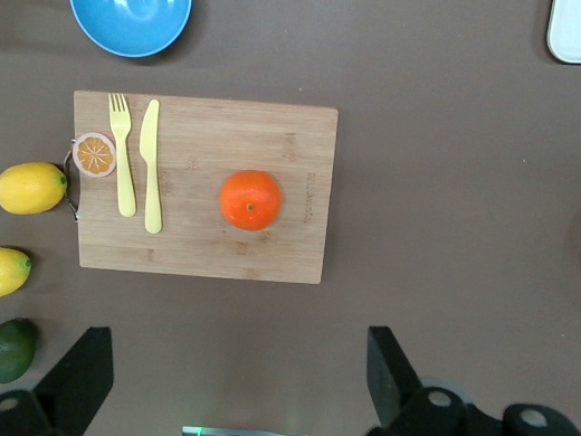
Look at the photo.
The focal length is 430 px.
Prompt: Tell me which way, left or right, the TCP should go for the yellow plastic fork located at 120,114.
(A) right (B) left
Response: (B)

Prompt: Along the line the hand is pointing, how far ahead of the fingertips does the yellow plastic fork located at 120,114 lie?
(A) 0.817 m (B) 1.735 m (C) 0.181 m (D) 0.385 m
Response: (D)

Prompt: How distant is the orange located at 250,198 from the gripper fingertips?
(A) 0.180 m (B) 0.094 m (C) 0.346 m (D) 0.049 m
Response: (C)

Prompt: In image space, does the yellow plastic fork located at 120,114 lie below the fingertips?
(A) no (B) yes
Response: (A)

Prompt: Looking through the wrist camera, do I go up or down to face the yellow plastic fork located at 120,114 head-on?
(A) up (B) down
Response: (A)

